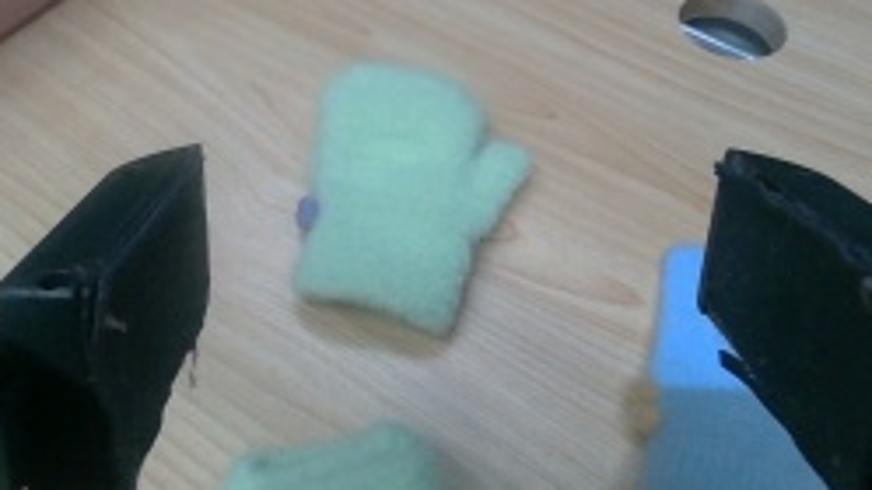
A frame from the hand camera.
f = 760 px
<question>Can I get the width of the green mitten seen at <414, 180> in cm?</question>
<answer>roughly 7.2 cm</answer>
